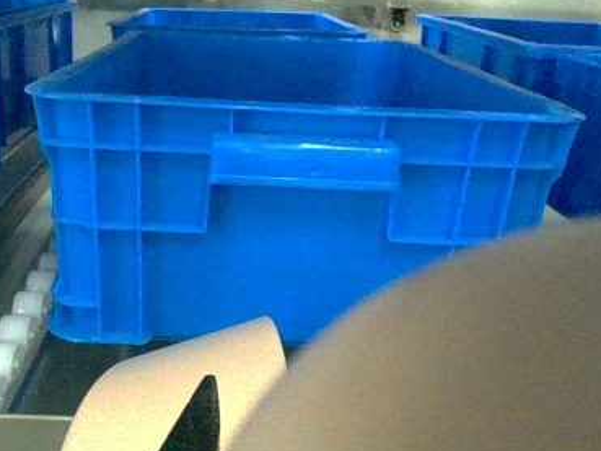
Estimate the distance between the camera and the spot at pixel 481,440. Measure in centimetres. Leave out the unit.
5.5
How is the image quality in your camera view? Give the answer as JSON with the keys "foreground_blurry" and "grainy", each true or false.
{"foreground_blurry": true, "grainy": true}
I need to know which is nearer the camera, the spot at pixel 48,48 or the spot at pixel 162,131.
spot at pixel 162,131
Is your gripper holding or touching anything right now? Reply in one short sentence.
I can't see anything held in my gripper.
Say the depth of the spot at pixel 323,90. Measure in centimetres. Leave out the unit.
77.0
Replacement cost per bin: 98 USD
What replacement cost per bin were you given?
98 USD
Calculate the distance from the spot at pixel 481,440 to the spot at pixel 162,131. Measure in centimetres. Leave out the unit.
32.0
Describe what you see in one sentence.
An empty-looking blue plastic crate sits beside a row of white rollers, with more blue crates around it and pale, rounded shapes in the foreground.
